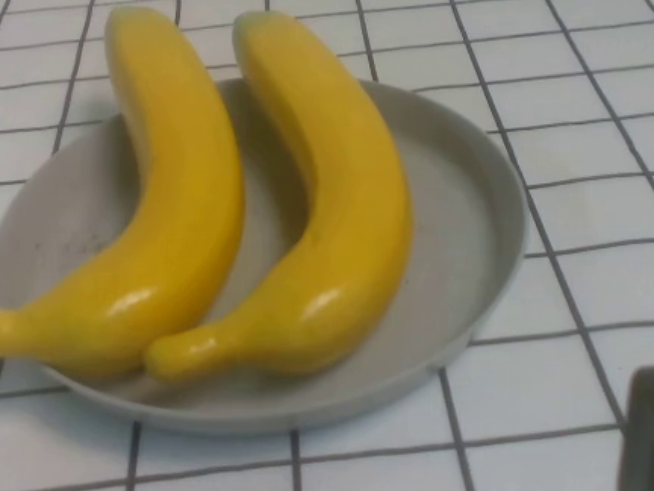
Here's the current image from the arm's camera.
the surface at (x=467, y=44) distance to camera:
460mm
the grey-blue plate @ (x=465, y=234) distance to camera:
344mm
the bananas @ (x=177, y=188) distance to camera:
317mm
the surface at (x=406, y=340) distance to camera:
307mm
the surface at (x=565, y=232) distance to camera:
345mm
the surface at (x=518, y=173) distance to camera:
379mm
